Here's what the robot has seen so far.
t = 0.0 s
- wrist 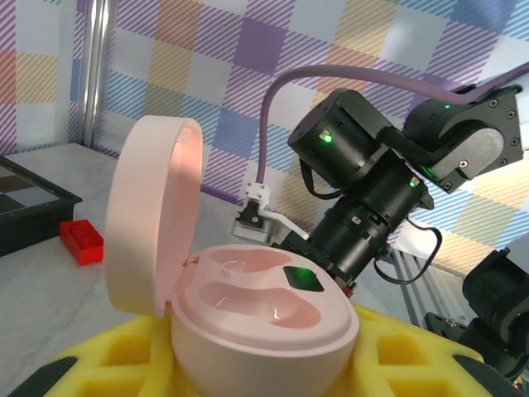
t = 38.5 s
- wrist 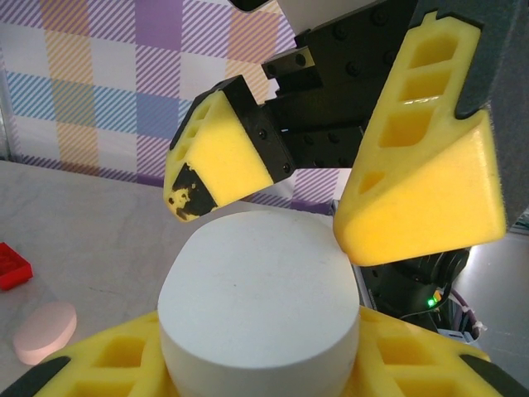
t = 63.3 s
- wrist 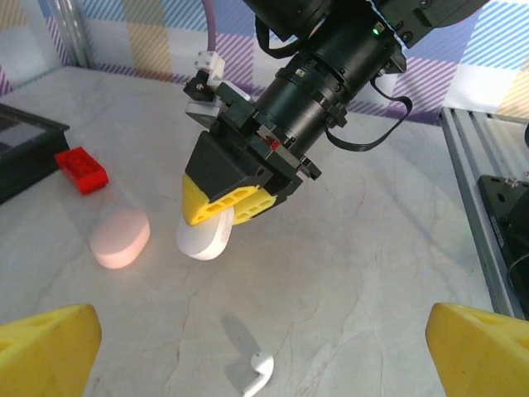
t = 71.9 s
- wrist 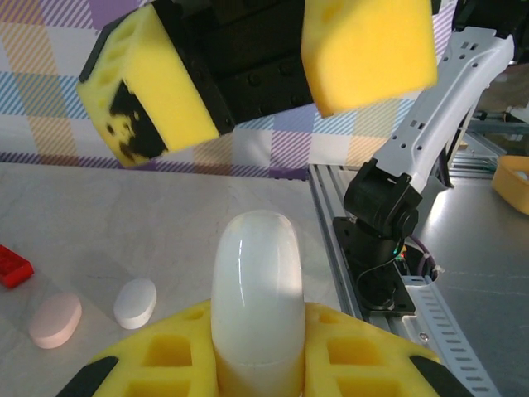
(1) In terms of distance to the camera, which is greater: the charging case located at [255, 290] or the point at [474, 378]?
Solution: The point at [474, 378]
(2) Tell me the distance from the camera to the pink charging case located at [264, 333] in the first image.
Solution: 55 mm
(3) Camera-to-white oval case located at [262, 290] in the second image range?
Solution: 60 mm
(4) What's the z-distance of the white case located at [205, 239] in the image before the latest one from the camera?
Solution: 268 mm
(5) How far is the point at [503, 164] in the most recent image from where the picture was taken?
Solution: 685 mm
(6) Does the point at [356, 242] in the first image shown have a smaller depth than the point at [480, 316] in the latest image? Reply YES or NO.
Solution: YES
